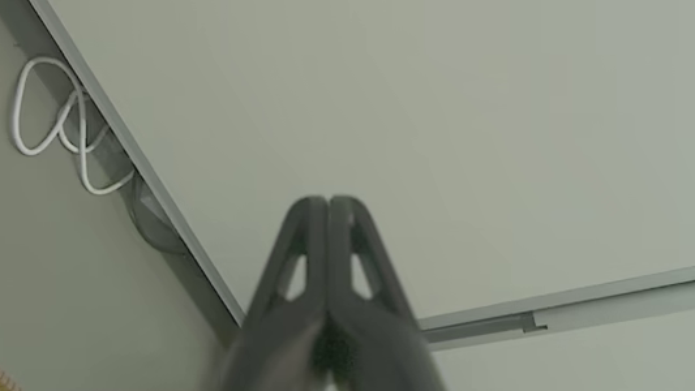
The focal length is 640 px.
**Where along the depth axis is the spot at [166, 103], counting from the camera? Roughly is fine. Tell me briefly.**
It's 776 mm away.

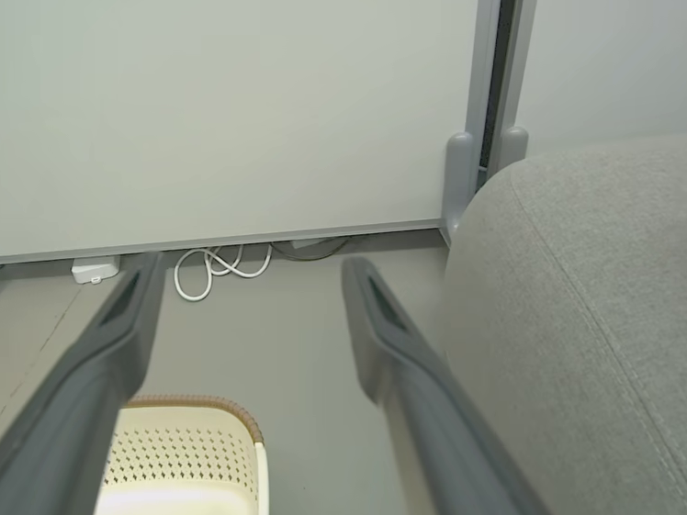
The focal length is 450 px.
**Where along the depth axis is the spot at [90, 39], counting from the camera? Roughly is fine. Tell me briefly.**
It's 587 mm away.

